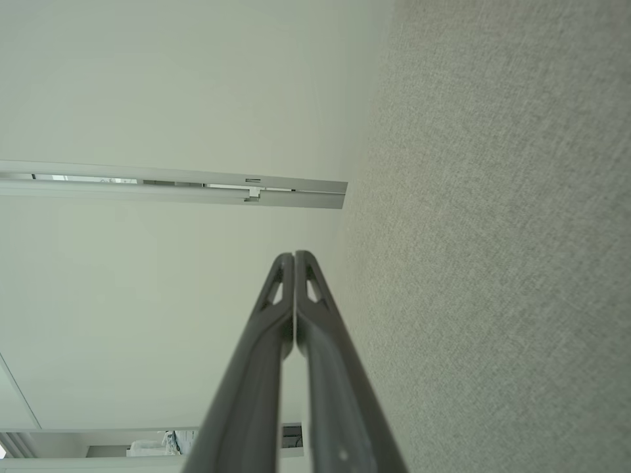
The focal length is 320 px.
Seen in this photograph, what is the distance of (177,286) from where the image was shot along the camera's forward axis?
87.2cm

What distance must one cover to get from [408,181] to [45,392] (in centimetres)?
137.1

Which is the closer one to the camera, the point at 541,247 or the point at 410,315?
the point at 541,247

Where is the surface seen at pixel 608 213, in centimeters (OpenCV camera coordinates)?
(10.8, -0.8, 12.7)

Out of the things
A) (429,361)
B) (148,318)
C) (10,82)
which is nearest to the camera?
(429,361)

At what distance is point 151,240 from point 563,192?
0.825 meters

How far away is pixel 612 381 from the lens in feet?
0.409

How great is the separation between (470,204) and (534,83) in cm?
6.6

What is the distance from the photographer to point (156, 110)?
64.0 centimetres

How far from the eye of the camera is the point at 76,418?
1099mm

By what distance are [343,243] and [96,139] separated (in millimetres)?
592

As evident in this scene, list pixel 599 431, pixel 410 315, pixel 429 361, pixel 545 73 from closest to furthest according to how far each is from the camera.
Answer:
pixel 599 431, pixel 545 73, pixel 429 361, pixel 410 315

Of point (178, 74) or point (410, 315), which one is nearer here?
point (410, 315)

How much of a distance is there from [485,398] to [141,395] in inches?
48.95

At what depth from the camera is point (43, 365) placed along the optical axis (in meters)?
0.943

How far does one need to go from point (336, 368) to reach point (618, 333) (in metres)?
0.119

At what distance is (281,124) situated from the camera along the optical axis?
0.701 meters

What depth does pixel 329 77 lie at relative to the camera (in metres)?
0.667

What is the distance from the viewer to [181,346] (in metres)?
0.994

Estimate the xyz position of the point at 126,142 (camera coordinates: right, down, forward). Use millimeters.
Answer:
(-405, -202, 661)

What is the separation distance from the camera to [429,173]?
0.769 feet

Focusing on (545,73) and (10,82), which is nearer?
(545,73)

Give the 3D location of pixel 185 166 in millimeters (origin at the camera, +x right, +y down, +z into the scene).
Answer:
(-293, -158, 711)
